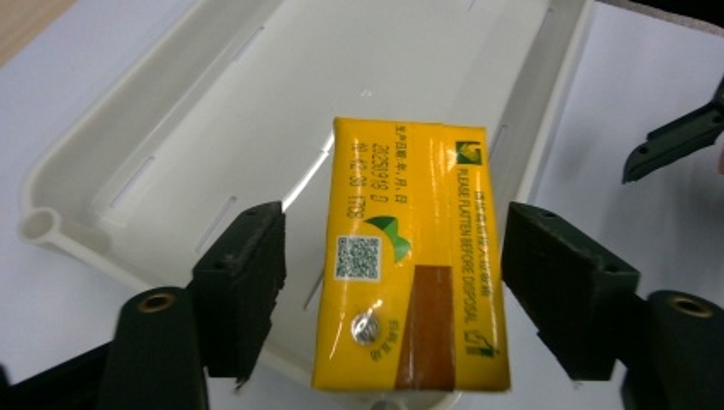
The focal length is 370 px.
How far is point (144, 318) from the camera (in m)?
0.061
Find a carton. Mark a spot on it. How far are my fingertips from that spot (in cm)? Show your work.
Where the fingertips would meet: at (393, 229), depth ≈ 11.4 cm
Carton: at (414, 257), depth ≈ 8.3 cm
Ahead = object depth - fingertip depth = 8.3 - 11.4 = -3.1 cm
Right of the fingertips ≈ 0.2 cm
Down from the fingertips ≈ 0.4 cm
Total distance = sqrt(ahead^2 + right^2 + down^2) = sqrt((-3.1)^2 + 0.2^2 + 0.4^2) = 3.1 cm
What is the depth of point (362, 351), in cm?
7.5
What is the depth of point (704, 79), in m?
0.251
